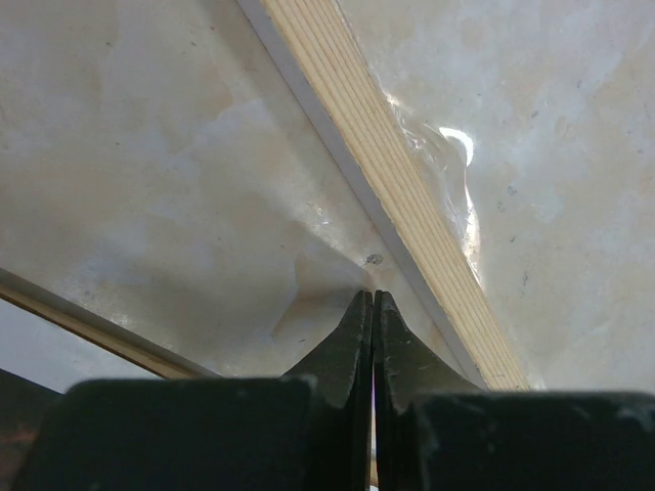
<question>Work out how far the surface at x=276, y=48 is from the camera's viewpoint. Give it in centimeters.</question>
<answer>12.0 centimeters.</answer>
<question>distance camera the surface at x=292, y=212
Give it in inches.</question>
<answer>Depth: 5.3 inches.</answer>
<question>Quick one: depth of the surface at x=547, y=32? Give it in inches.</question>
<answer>It's roughly 5.6 inches from the lens.</answer>
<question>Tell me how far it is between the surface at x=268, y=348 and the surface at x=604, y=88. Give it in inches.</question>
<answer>Roughly 6.1 inches.</answer>
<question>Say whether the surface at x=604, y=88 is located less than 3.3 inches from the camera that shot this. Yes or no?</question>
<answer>no</answer>
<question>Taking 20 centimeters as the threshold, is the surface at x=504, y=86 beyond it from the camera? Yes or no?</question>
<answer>no</answer>
